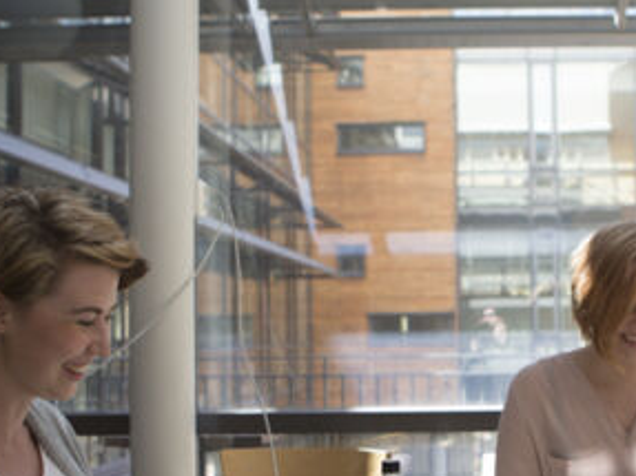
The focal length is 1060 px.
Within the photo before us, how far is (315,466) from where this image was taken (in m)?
2.93

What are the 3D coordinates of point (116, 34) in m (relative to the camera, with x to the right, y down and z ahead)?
(-0.67, -0.69, 3.82)

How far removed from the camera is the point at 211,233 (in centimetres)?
361

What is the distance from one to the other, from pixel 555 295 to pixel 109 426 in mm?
1539

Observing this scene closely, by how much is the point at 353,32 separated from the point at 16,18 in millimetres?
1138

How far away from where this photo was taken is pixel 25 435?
5.83 ft

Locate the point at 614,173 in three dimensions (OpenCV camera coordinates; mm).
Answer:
(1035, -226, 3630)

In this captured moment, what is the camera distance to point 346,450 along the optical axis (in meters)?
2.88

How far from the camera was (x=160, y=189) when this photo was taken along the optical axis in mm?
3240

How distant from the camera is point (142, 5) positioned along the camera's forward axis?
3340mm

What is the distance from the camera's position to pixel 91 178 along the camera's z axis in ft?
12.4

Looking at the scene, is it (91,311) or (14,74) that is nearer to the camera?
(91,311)

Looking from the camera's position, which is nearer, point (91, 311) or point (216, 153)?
point (91, 311)

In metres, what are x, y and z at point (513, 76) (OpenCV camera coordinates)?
(0.68, -0.57, 3.70)

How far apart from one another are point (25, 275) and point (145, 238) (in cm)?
161

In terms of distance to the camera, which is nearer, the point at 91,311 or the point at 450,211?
the point at 91,311

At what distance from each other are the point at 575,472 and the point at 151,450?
1.53 meters

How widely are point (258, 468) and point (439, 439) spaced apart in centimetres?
76

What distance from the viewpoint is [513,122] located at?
12.2 ft

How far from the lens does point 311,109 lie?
374 cm

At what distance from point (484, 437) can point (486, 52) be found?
1.34 metres
